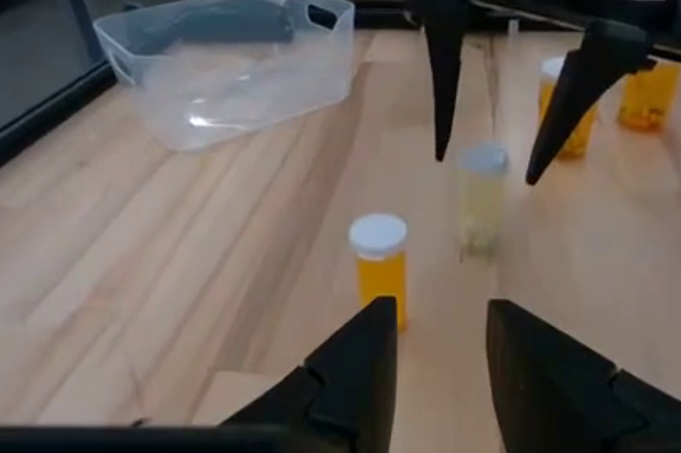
The physical width of the white cap at column 376, row 230 comes out to 26mm.
The camera sees the white cap at column 376, row 230 at a depth of 253mm.
